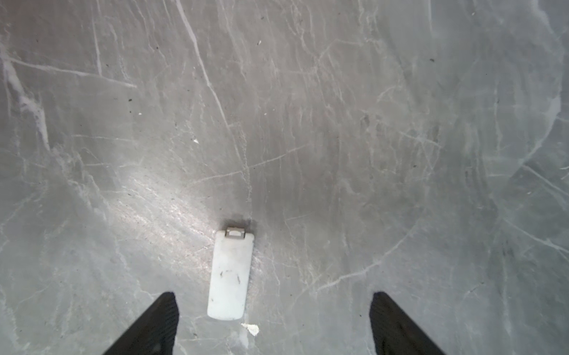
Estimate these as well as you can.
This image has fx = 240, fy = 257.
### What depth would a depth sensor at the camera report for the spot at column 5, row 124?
Looks like 13.6 centimetres.

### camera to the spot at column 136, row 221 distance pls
Approximately 15.4 centimetres.

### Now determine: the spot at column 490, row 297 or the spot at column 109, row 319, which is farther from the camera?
The spot at column 490, row 297 is deeper.

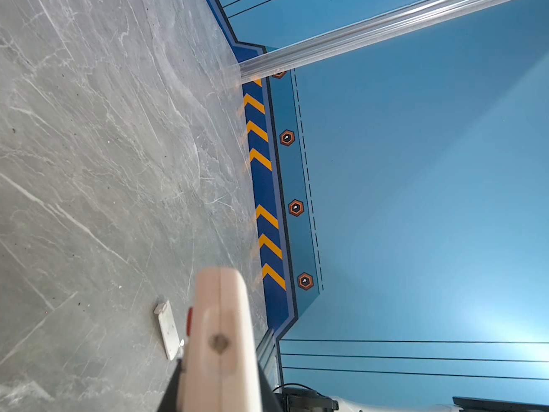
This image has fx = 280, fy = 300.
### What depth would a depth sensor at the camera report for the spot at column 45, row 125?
Looks like 16.9 centimetres.

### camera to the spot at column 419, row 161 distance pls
Approximately 80.2 centimetres.

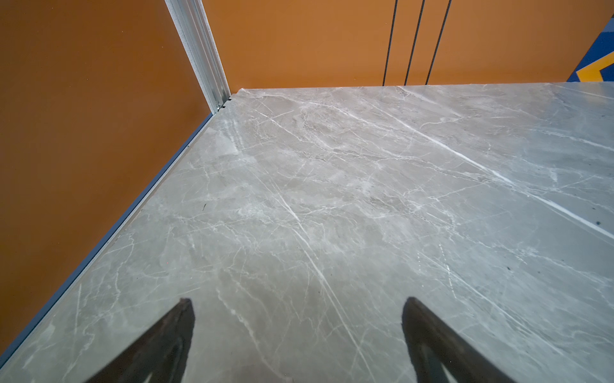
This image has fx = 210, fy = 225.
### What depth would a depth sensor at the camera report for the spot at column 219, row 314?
Looks like 16.7 centimetres.

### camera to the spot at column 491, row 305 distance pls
Approximately 15.0 centimetres.

